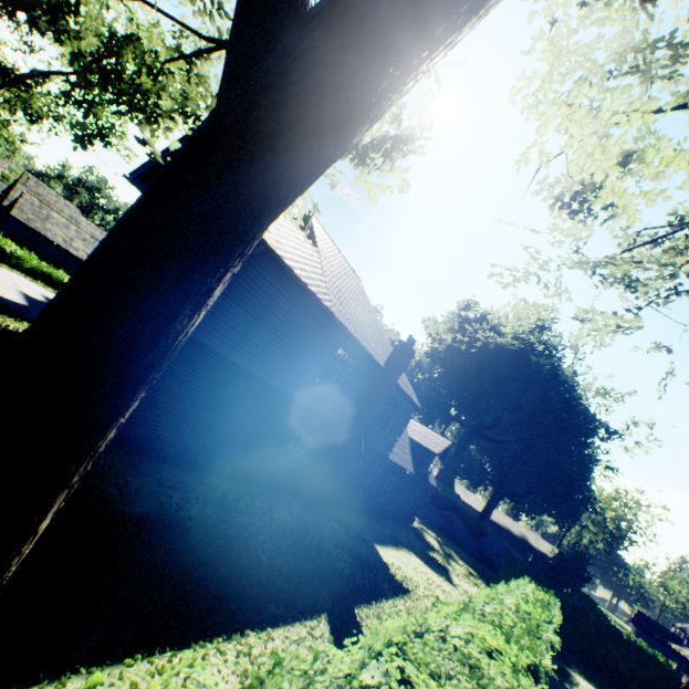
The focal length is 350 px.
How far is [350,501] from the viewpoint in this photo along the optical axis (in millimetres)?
19654

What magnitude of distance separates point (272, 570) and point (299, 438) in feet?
21.3

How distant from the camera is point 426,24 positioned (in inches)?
47.4

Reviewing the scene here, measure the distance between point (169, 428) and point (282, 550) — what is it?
4885 millimetres

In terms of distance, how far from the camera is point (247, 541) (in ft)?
31.1

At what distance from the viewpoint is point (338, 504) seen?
747 inches

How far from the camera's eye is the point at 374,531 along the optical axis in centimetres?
1828

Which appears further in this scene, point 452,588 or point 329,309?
point 452,588

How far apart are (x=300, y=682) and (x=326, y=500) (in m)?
14.3

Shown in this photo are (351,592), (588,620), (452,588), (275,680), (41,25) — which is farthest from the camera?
(588,620)

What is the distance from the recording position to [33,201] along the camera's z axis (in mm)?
31805

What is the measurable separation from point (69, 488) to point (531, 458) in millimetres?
61156

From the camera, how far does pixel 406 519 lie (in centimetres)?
2663

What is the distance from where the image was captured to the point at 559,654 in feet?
62.5

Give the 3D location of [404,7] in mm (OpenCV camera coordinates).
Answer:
(195, -1095, 1162)

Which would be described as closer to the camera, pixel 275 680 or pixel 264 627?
pixel 275 680

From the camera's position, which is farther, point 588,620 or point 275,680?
point 588,620

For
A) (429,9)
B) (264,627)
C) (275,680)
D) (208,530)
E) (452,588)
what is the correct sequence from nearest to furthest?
1. (429,9)
2. (275,680)
3. (264,627)
4. (208,530)
5. (452,588)

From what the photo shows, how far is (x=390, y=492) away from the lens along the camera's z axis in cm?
2303

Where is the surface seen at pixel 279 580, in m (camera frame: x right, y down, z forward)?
(-1.62, 5.86, 8.74)

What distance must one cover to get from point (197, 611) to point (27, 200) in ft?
129

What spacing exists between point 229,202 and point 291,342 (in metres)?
11.5

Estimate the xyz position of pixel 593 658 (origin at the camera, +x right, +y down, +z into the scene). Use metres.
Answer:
(15.21, 19.22, 21.21)
